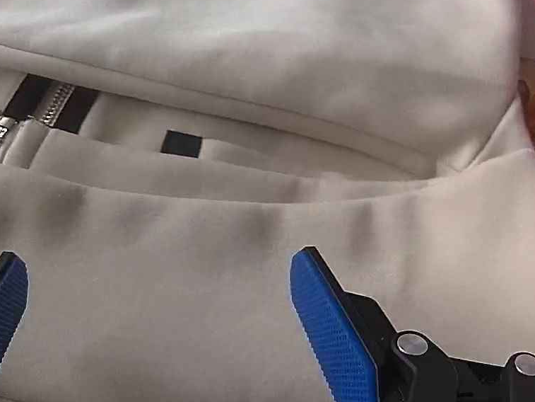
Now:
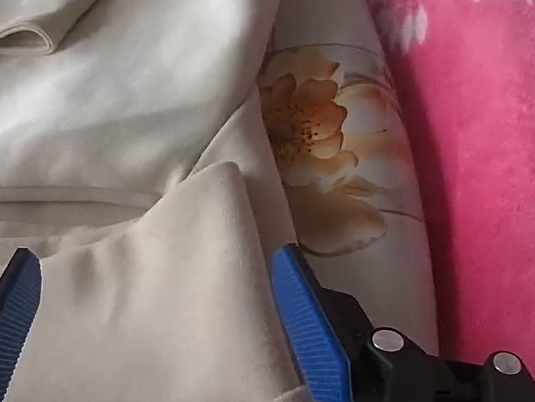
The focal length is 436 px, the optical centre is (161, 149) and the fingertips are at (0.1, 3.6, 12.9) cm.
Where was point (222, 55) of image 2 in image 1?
[498, 43]
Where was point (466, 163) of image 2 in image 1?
out of view
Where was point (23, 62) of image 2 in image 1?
out of view
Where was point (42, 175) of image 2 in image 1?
[313, 101]
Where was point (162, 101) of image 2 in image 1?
[452, 66]
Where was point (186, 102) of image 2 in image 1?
[478, 77]
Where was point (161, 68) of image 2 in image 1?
[432, 30]
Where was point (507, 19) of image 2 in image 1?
out of view
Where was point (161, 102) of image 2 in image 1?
[452, 66]
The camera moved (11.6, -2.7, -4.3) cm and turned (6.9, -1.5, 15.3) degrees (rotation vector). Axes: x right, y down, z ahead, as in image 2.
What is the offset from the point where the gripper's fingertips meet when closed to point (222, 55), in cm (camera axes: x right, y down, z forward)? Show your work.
In image 1: (498, 43)
Lens distortion: too large to triangulate
Depth ≈ 20.1 cm
Right of the camera = (x - centre x) * depth / focal length = (222 - 161) * 20.1 / 436 = 2.8 cm
Down from the camera = (y - centre y) * depth / focal length = (55 - 149) * 20.1 / 436 = -4.3 cm
From the fingertips = (right, down, depth) - fingertips = (2.8, -4.3, 20.1) - (0.1, 3.6, 12.9) = (2.7, -7.9, 7.2) cm
Would the fingertips close on that exact spot? no
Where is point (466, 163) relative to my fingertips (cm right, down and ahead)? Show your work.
In image 1: out of view, so can't triangulate
Depth ≈ 16.3 cm
Right of the camera ≈ 13.9 cm
Down from the camera ≈ 0.7 cm
From the fingertips = (right, down, depth) - fingertips = (13.9, 0.7, 16.3) - (0.1, 3.6, 12.9) = (13.8, -2.9, 3.4) cm
Would the fingertips close on that exact spot? no
